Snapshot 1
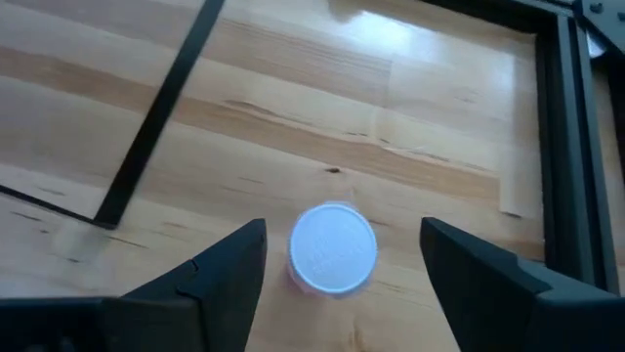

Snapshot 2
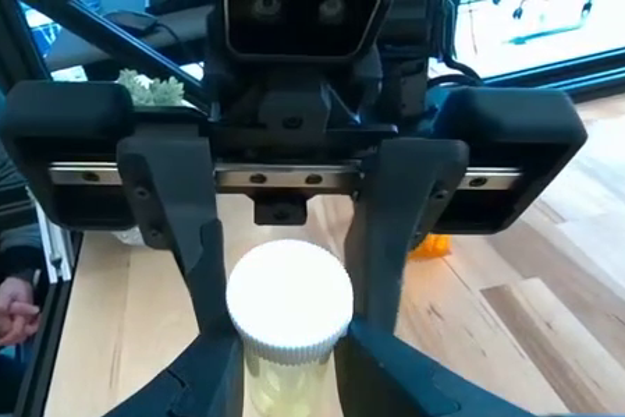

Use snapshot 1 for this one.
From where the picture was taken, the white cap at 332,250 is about four inches away.
